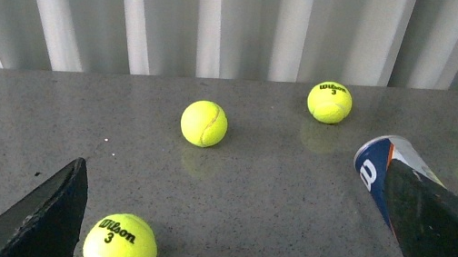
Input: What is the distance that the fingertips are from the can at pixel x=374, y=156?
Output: 376 mm
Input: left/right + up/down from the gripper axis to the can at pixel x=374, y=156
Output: 196 mm right, 200 mm down
